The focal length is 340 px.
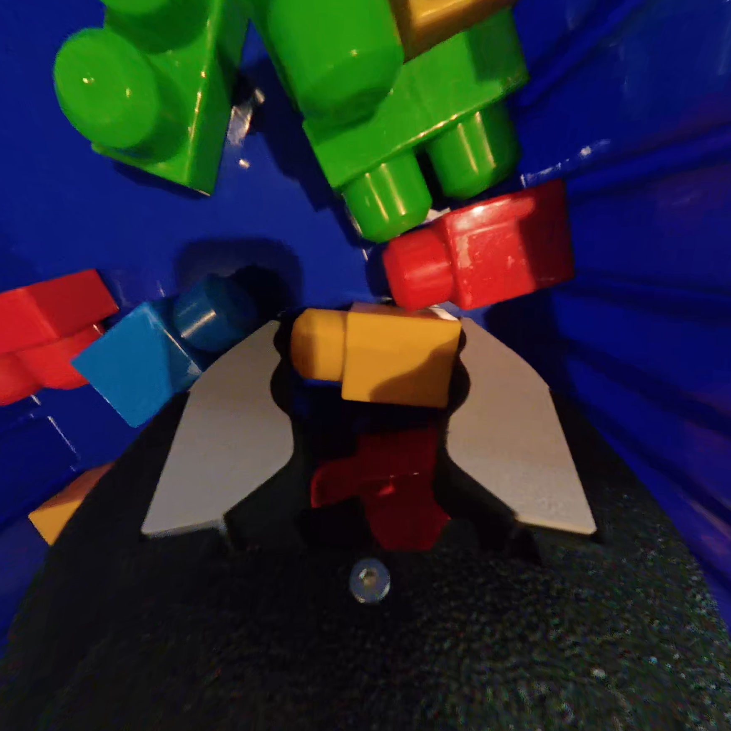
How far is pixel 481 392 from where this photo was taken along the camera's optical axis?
94mm

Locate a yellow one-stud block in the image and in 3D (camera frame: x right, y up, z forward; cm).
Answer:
(399, 359), at (1.2, 0.2, 11.5)

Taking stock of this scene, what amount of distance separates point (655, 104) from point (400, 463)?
126 mm

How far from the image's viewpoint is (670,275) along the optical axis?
3.05 inches

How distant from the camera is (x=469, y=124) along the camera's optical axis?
9.5cm

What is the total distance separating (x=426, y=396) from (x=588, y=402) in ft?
0.26

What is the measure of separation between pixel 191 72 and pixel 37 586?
0.426 ft

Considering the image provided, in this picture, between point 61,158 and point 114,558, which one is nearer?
point 114,558

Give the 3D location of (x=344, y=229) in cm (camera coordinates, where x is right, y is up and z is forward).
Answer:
(-0.8, 5.4, 13.2)

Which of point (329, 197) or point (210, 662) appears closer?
point (210, 662)

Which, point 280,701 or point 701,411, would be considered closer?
point 280,701

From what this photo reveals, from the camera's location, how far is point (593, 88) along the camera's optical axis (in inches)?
3.02

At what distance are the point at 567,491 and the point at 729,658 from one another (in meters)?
0.03

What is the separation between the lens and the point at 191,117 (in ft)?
0.34

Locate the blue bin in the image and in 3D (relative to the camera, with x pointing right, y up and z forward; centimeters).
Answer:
(667,341), at (8.0, 0.7, 8.7)

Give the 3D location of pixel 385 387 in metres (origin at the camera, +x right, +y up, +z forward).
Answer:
(0.008, -0.007, 0.118)

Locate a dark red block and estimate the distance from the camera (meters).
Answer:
[375, 484], 0.133 meters

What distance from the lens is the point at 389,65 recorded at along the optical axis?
0.07 meters

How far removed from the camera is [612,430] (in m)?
0.14

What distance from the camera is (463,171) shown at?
101 mm
